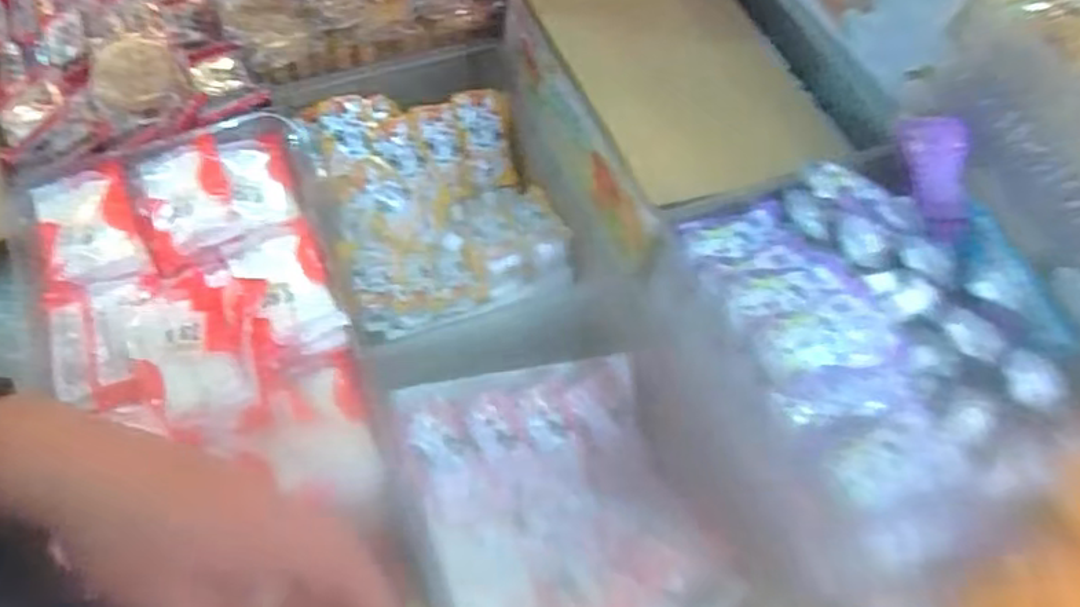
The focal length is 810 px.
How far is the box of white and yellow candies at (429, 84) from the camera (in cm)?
80.0
